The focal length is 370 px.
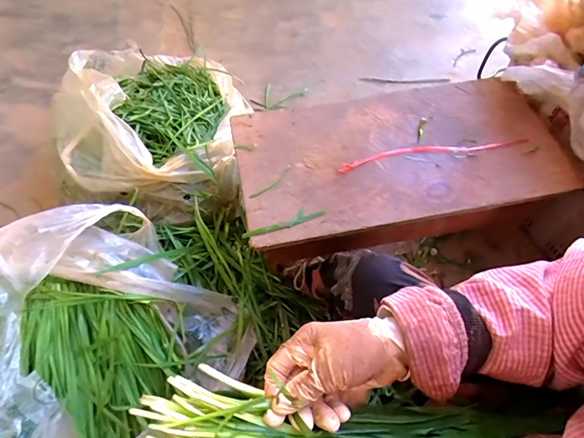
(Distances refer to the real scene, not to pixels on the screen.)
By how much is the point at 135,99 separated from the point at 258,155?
0.353 m

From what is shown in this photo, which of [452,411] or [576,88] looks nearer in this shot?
[452,411]

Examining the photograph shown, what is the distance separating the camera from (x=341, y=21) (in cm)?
131.4

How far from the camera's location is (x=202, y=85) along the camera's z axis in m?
0.948

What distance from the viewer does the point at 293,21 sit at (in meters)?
1.367

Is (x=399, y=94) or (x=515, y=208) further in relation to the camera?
(x=399, y=94)

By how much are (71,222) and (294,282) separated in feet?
1.358

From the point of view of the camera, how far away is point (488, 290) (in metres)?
0.317

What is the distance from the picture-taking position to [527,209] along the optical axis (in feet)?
2.234

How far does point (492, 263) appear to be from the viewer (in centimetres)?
85.9

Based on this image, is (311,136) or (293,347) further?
(311,136)

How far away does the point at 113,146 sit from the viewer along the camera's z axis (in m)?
0.678

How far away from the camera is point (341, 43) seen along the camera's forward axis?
4.110 feet

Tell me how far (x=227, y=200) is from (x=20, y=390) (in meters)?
0.457

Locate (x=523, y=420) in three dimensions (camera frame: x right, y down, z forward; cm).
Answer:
(21.1, 18.4, 34.2)

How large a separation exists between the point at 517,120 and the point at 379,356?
2.023 feet

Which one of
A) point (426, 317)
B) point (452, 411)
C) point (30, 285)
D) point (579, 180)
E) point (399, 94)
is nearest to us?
point (426, 317)

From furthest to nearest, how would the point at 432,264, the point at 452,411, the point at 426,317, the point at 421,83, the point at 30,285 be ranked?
the point at 421,83, the point at 432,264, the point at 30,285, the point at 452,411, the point at 426,317

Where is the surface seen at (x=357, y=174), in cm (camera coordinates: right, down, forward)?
(11.4, -7.7, 64.7)

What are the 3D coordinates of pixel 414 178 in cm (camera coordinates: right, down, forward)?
(21.3, -7.0, 64.9)

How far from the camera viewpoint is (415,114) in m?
0.722

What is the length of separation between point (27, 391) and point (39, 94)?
95.5cm

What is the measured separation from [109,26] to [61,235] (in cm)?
95.3
